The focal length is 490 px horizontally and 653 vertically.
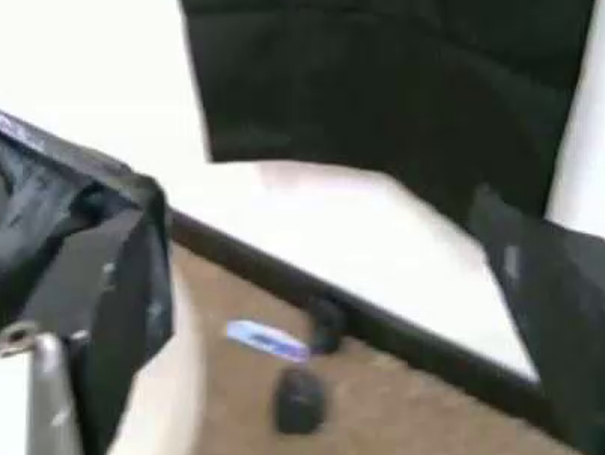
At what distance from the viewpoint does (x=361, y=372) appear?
0.574 meters

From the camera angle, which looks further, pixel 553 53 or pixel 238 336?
pixel 238 336

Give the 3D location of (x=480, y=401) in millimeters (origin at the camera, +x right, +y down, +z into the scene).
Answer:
(186, 136, 529)

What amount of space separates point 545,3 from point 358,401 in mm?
373

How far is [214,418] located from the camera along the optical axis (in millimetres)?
562

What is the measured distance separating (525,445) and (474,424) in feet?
0.158

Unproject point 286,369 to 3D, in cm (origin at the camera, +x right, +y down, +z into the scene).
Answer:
(-2.0, 12.6, 58.4)

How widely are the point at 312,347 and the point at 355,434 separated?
9.7 centimetres

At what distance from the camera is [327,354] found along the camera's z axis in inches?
23.40

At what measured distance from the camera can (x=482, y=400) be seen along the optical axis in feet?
1.735

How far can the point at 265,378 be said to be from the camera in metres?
0.585

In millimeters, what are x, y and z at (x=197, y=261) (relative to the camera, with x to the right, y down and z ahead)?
(-147, 35, 676)

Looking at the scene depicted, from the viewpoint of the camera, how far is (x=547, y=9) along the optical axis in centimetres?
28.1

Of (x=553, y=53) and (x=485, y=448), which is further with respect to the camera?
(x=485, y=448)

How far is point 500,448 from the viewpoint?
503mm

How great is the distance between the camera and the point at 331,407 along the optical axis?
557mm

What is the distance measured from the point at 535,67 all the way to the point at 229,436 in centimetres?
41.5

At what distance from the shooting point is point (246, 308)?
0.635 meters

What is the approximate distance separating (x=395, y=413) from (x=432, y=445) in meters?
0.046

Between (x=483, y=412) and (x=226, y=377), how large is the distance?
0.940 feet
